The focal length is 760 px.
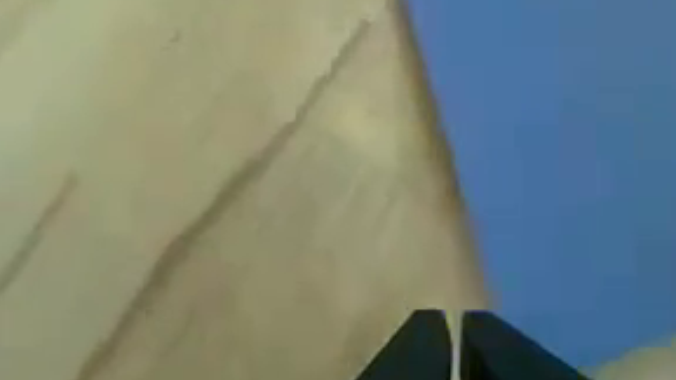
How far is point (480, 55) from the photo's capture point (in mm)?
146

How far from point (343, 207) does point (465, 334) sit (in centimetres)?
4.4

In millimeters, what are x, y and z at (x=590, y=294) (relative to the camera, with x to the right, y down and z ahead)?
(48, 20, 141)

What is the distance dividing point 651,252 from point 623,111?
0.029 meters

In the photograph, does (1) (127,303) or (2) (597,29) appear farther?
(2) (597,29)

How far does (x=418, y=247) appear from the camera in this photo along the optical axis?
13.6 centimetres

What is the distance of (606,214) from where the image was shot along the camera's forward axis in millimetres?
145

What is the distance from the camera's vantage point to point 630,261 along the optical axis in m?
0.144

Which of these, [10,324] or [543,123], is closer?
[10,324]

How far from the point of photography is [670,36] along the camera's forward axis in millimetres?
156

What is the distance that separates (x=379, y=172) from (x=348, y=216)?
0.010 metres

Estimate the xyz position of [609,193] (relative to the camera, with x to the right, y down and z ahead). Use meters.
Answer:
(0.053, 0.001, 0.146)

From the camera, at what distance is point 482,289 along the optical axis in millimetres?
138

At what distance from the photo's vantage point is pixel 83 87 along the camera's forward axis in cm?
12.8

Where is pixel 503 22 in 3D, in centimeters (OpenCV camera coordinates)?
(3.3, -3.3, 14.8)

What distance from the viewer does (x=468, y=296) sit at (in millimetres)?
137

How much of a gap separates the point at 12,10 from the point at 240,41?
0.037 m

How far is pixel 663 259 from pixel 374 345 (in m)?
0.061

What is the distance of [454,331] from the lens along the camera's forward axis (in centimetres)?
13.1
